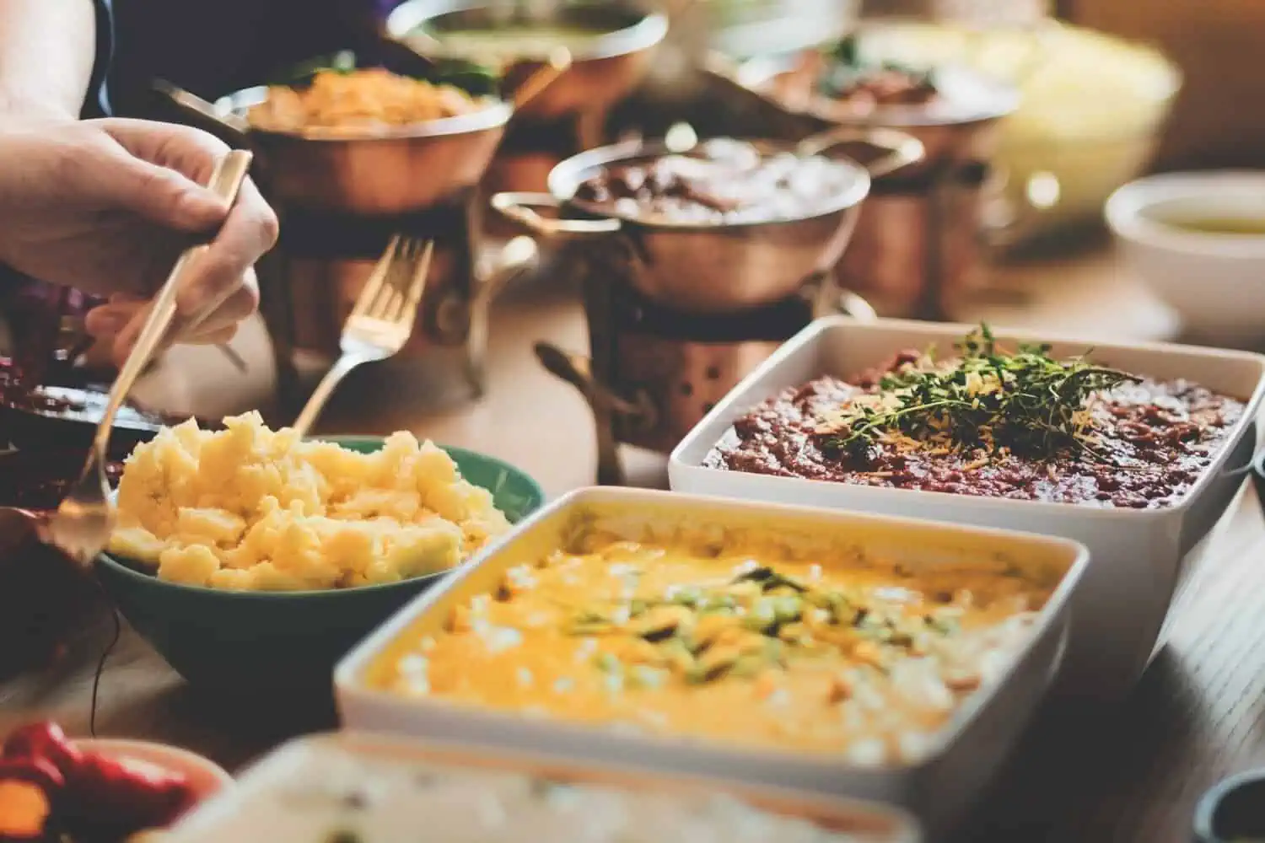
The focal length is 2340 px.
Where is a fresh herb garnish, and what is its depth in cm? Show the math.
Position in the image: (979, 404)
Opposite edges: (822, 421), (1136, 381)
Size in pixels = sqrt((1136 - 822)**2 + (421 - 381)**2) = 317 px
True size ~ 14.0 cm
Distance = focal length * true size / size in pixels = 2340 * 14.0 / 317 = 103.3 cm
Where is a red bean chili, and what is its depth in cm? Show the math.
Position in the image: (1103, 478)
Opposite edges: (716, 448), (1217, 448)
Size in pixels = 1217 - 716 = 501 px
True size ~ 21.8 cm
Distance = focal length * true size / size in pixels = 2340 * 21.8 / 501 = 101.8 cm
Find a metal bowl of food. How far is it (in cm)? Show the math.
Position in the image: (716, 212)
Opposite edges: (500, 212), (921, 154)
Size in pixels = sqrt((921 - 500)**2 + (212 - 154)**2) = 425 px
True size ~ 22.6 cm
Distance = focal length * true size / size in pixels = 2340 * 22.6 / 425 = 124.4 cm
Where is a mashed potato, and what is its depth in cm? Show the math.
Position in the image: (295, 508)
Opposite edges: (121, 504), (503, 516)
Size in pixels = sqrt((503 - 121)**2 + (516 - 504)**2) = 382 px
True size ~ 16.0 cm
Distance = focal length * true size / size in pixels = 2340 * 16.0 / 382 = 98.0 cm
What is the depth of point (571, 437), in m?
1.298
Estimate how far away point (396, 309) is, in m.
1.224
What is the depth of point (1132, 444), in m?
1.029
